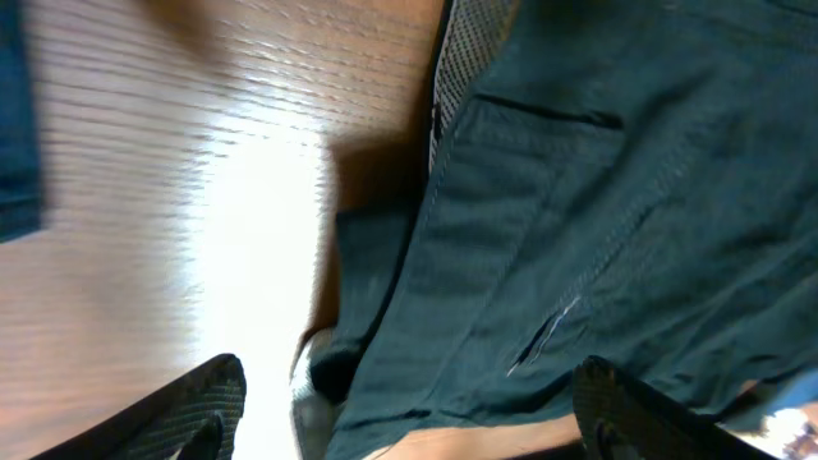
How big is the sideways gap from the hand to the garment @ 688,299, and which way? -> It comes to 14.8 cm right.
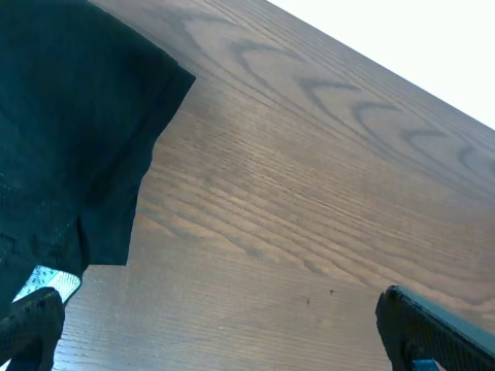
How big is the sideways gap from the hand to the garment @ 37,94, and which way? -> It comes to 14.3 cm left.
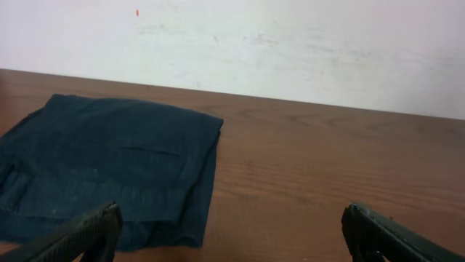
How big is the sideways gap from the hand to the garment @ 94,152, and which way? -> It comes to 17.4 cm left.
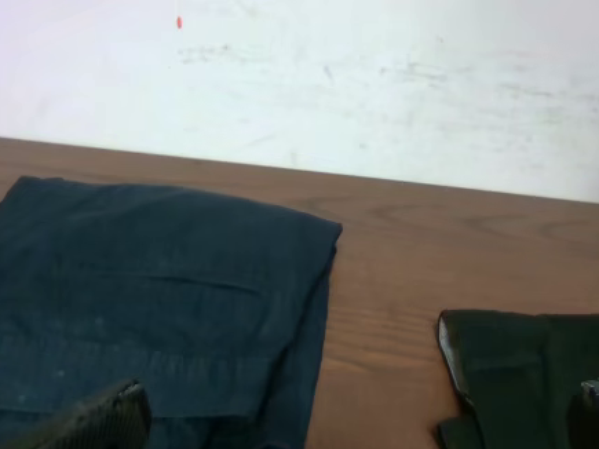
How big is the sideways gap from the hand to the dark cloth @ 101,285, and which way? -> It comes to 17.3 cm left.
